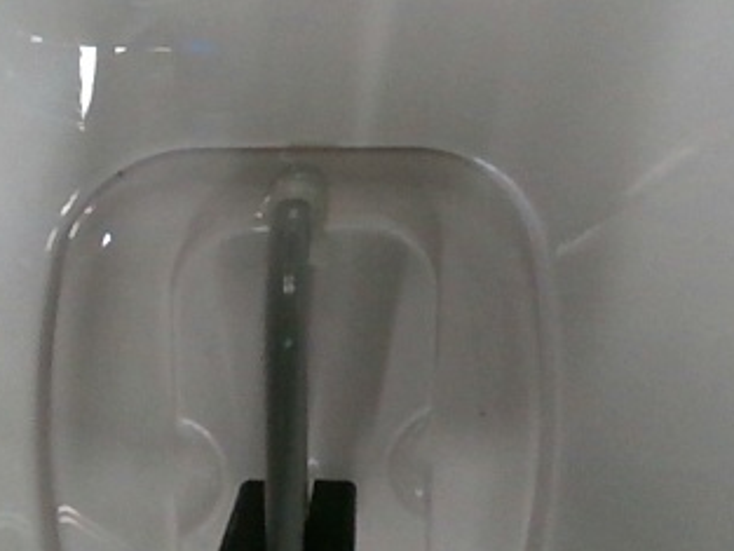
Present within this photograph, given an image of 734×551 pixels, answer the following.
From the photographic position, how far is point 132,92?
0.174m

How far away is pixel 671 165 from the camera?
188 millimetres

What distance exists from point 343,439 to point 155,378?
40 millimetres

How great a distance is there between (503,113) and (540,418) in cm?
6.5

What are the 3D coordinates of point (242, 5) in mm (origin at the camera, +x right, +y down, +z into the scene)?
(-24, -52, 170)

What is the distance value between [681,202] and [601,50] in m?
0.036

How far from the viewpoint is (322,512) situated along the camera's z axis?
0.494 feet

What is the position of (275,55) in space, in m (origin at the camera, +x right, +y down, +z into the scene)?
(-0.018, -0.043, 0.174)

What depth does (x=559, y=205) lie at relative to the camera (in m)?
0.188

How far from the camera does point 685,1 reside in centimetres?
17.8

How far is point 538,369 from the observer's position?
194 millimetres

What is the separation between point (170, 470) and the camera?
18.6cm

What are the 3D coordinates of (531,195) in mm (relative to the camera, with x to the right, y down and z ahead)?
(34, -17, 187)

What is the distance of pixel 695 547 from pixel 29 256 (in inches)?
6.09

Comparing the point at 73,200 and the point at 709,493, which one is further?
the point at 709,493

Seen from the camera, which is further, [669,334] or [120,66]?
[669,334]

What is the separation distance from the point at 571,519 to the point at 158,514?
87mm

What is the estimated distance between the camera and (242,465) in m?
0.184

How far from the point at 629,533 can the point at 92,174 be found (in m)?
0.136

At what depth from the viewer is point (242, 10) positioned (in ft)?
0.559

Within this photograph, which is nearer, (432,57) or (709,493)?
(432,57)
